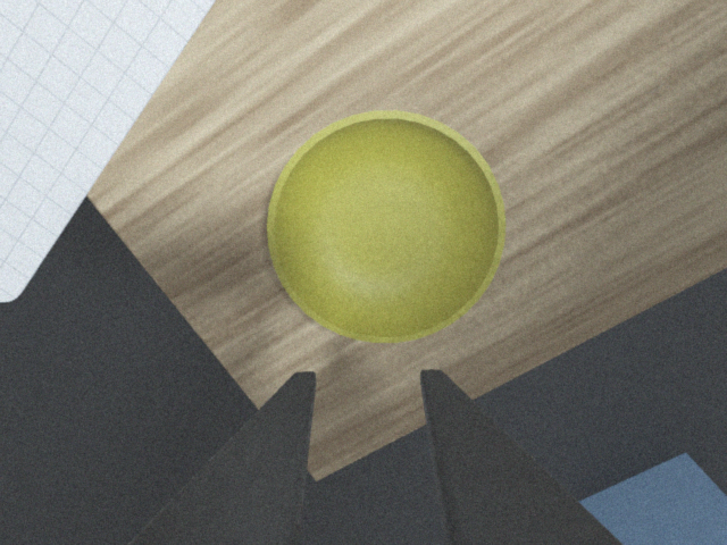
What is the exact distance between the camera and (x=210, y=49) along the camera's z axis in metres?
0.205

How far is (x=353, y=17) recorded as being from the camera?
0.201 metres

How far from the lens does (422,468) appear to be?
1345 millimetres

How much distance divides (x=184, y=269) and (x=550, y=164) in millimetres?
177

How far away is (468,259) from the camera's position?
21.9 centimetres

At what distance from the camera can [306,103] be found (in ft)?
0.693

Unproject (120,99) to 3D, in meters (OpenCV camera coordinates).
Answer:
(-0.105, -0.075, 0.212)

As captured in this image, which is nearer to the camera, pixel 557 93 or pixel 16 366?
pixel 557 93

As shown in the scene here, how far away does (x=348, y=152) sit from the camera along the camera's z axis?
0.209 meters

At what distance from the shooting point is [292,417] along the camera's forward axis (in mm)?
99

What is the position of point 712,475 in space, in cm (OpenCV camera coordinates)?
(95.7, 55.5, 133.6)

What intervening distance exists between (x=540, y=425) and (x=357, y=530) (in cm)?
60.9

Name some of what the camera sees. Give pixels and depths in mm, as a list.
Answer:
- bowl (386, 226): 223 mm

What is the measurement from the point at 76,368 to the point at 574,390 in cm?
129.2

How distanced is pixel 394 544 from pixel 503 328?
55.72 inches

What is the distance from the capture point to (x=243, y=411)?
1.299 meters
